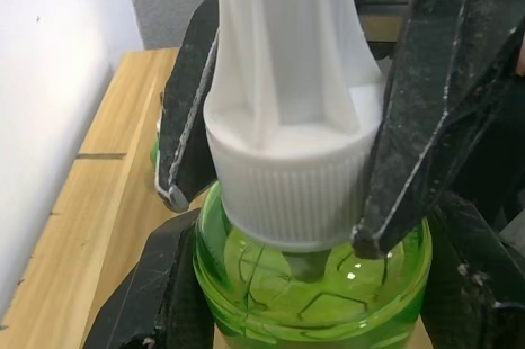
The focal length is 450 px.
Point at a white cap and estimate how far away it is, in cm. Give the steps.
Position in the image: (294, 103)
Edges: (212, 83), (382, 83)
Span in the image = 382 - 212 = 170 px
True span: about 2.3 cm
Distance from the camera = focal length * true span / span in the image = 450 * 2.3 / 170 = 6.1 cm
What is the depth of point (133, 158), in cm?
37.4
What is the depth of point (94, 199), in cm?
33.6
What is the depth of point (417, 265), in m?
0.072
